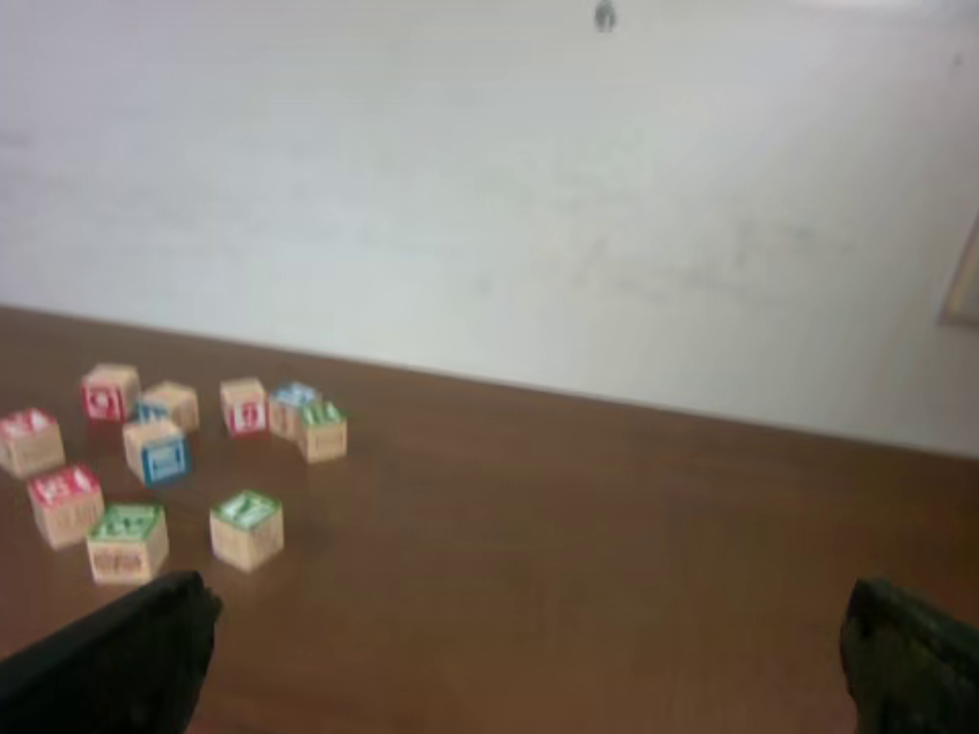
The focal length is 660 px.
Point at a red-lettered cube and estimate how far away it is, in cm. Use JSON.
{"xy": [66, 492], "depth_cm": 38.8}
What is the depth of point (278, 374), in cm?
62.1
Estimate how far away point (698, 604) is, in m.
0.42
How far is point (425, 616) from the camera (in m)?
0.38
